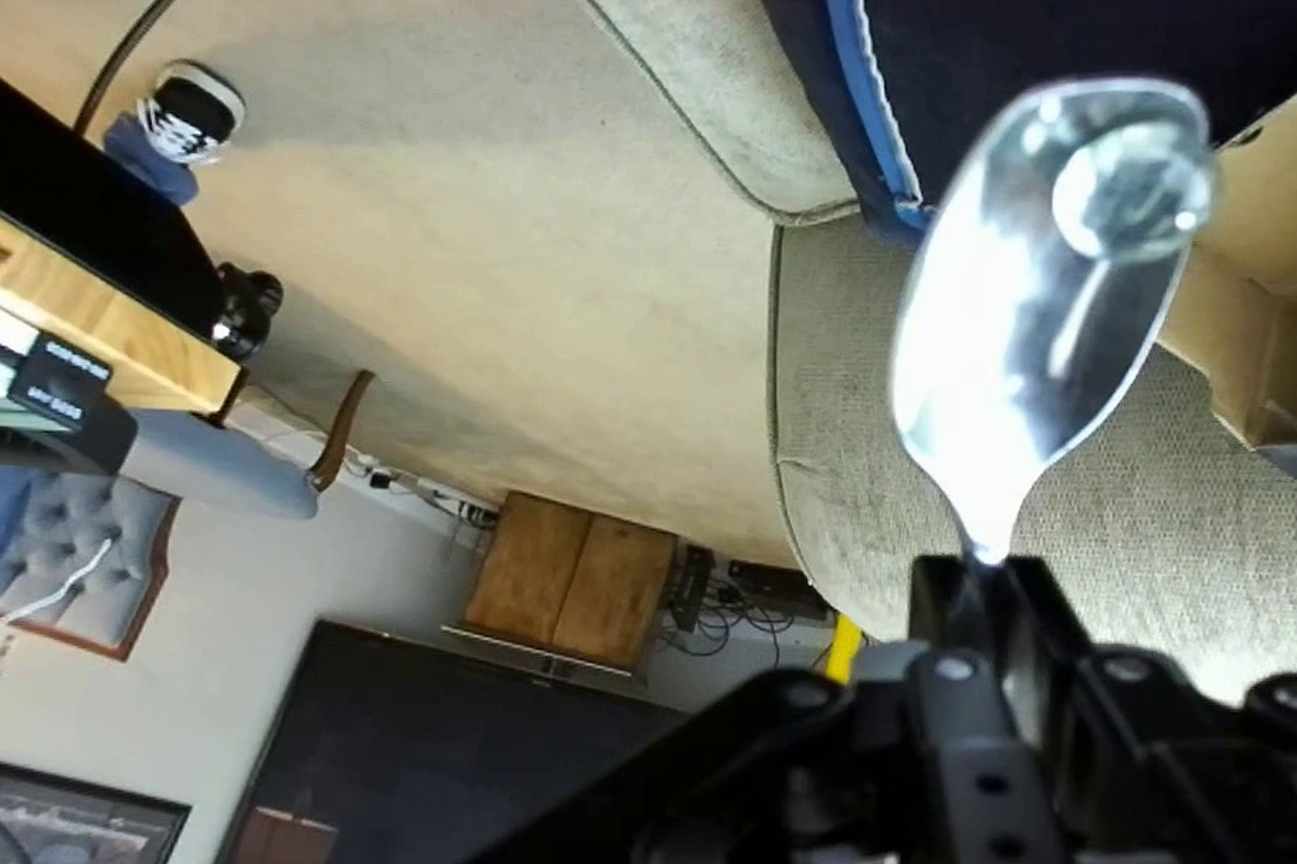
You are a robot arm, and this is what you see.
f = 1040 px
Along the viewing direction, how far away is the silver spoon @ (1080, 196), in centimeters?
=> 14.3 cm
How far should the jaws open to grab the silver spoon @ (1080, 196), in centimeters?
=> 3.7 cm
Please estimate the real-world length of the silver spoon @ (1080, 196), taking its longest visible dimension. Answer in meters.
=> 0.063 m
